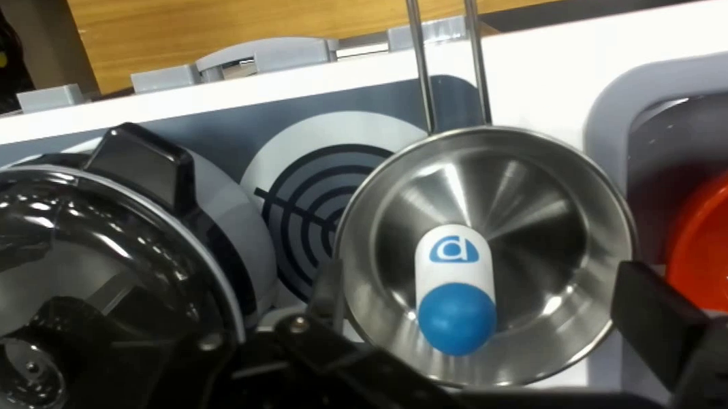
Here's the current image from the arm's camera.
The round steel pan @ (551, 243) sits 215mm from the camera.
The black-lidded grey pot @ (115, 243) sits 168mm from the camera.
The distance from the camera to the spot at (475, 22) is 168mm.
The depth of the spot at (423, 176) is 208mm.
The z-distance from the camera to the spot at (555, 378) is 245mm.
The distance from the camera to the spot at (220, 179) is 209mm.
Between the spot at (499, 329) and the spot at (135, 371), the one closer to the camera is the spot at (135, 371).
